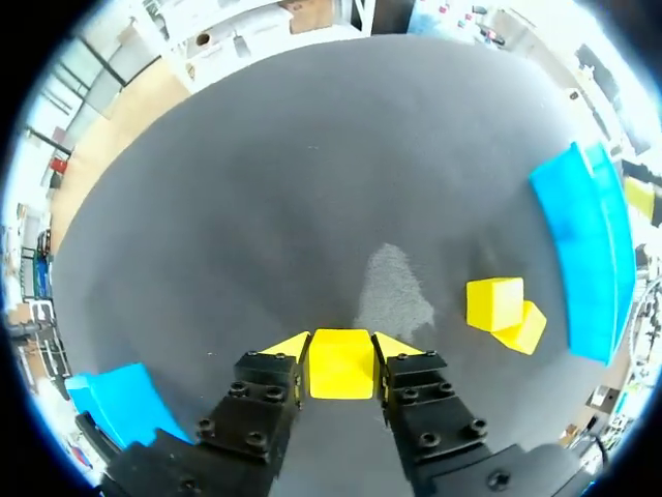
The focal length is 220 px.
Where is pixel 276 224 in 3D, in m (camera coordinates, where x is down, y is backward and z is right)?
(-0.018, -0.132, -0.040)

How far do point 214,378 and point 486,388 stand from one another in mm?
216

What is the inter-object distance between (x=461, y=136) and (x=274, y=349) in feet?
0.666

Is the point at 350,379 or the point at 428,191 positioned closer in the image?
the point at 350,379

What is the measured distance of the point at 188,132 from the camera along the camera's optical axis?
0.448ft

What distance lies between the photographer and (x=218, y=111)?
13.9 centimetres

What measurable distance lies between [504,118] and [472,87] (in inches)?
1.91

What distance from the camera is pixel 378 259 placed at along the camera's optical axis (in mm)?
132

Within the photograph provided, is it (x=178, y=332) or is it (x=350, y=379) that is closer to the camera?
(x=350, y=379)

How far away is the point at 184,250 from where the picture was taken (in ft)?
0.419

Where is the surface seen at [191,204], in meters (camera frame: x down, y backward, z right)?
(-0.036, -0.131, -0.110)

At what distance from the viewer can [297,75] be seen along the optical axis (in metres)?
0.144

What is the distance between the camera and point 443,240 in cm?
13.5

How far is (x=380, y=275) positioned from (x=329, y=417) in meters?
0.107

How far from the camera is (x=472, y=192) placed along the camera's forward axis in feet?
0.457

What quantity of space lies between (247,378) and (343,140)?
0.151m

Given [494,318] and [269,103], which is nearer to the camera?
[494,318]

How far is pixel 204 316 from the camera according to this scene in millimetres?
124

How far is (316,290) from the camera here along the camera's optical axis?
5.08 inches

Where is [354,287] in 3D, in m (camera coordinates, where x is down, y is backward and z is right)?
(0.021, -0.130, 0.008)

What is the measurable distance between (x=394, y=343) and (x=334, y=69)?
0.218 m
